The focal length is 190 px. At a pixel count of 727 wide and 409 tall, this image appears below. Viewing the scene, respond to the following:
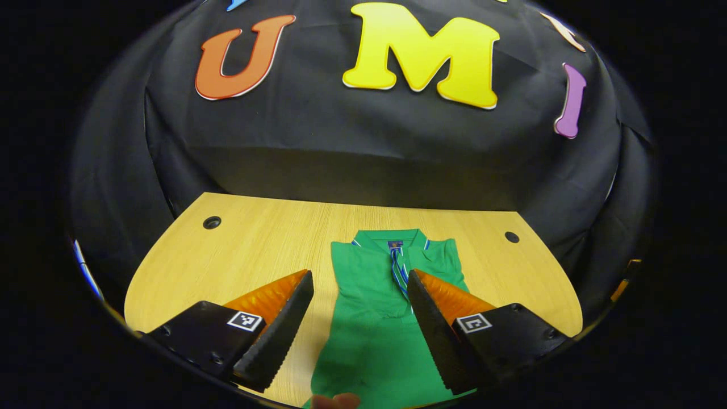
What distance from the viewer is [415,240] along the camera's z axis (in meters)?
0.362

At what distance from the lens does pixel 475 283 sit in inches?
10.80

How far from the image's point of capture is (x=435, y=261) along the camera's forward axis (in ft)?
1.049

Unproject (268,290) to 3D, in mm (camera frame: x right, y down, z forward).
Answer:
(-59, 60, 92)

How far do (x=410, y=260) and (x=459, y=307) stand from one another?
255 mm

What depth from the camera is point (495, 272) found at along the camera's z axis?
0.987 feet

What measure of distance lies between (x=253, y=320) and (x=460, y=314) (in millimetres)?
99

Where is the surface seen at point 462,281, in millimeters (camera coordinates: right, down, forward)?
(188, 161, 277)

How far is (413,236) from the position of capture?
372mm

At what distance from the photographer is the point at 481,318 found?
54 millimetres

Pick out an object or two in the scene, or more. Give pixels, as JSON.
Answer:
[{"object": "wooden table", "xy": [261, 244]}, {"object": "green polo shirt", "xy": [375, 318]}]

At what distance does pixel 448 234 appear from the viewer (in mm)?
392

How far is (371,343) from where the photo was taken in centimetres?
18.8
